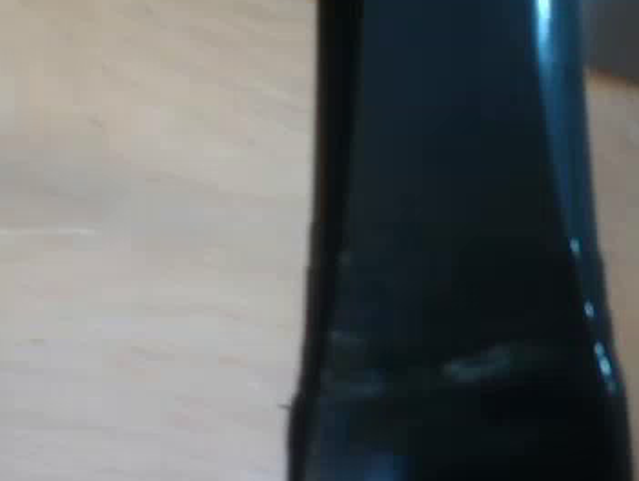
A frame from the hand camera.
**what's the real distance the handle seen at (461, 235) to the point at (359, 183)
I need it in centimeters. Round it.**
My estimate is 1 cm.

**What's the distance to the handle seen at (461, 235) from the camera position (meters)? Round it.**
Depth: 0.08 m.

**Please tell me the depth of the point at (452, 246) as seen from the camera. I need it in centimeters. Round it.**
Roughly 8 cm from the viewpoint.

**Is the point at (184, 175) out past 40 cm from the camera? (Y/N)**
N

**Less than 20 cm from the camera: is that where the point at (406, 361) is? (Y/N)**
Y

